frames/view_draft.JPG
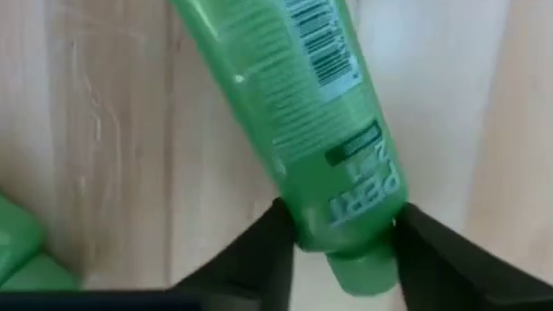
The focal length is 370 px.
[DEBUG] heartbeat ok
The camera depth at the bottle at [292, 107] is 9cm.
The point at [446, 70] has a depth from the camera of 11cm.
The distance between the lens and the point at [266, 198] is 12cm.
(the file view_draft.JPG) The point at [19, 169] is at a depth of 12cm.
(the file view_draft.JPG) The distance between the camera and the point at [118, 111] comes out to 11cm.
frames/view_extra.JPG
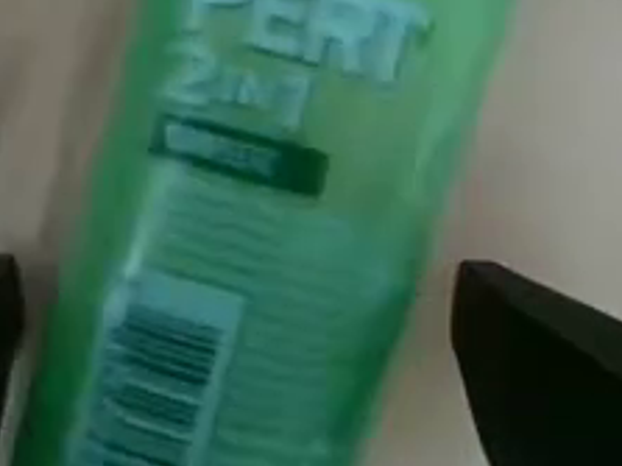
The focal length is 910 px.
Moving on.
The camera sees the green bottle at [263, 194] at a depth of 8cm.
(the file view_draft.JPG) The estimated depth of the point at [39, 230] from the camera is 12cm.
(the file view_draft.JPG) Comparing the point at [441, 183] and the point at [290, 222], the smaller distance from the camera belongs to the point at [290, 222].
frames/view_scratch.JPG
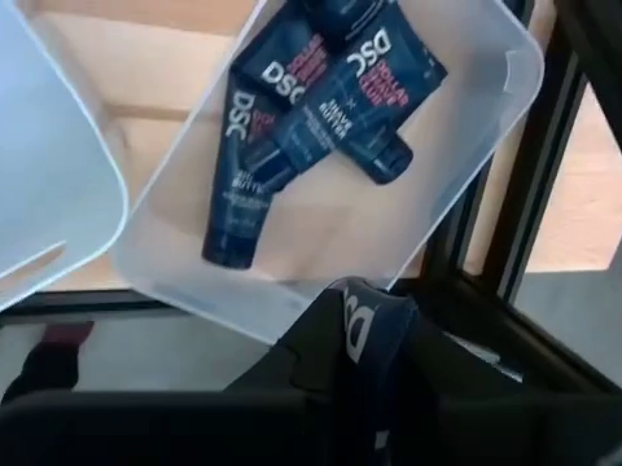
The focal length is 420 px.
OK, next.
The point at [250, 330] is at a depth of 20cm.
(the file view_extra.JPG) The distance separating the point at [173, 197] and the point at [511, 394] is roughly 4cm.
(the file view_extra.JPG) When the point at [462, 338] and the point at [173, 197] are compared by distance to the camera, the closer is the point at [173, 197].
